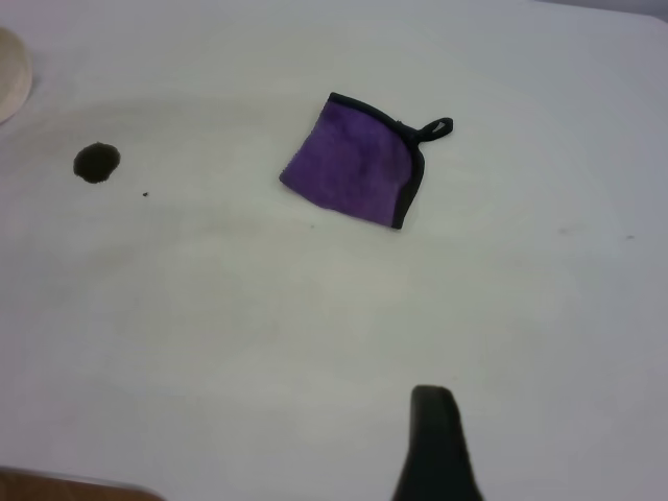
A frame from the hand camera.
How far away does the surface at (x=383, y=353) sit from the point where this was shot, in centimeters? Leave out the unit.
50.1
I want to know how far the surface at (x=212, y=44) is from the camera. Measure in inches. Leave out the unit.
26.4
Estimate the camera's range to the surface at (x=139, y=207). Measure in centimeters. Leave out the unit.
56.5
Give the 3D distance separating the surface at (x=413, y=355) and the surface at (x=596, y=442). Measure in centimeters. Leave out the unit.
14.5
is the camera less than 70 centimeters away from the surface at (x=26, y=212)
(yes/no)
Yes
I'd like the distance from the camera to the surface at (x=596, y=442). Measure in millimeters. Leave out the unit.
472
